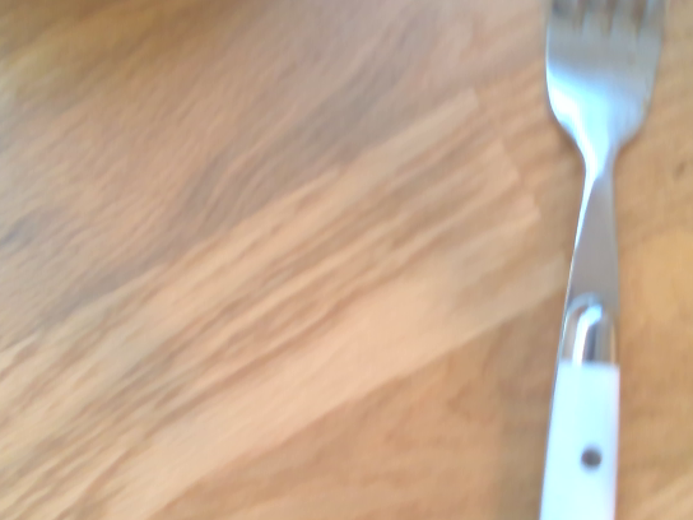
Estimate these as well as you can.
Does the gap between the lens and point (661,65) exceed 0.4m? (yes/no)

no

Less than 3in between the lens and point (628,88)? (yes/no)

no

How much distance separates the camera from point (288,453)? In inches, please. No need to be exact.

8in from the camera.

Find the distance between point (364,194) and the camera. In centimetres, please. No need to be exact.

20cm, roughly.

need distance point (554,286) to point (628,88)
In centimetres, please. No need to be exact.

Estimated: 5cm.

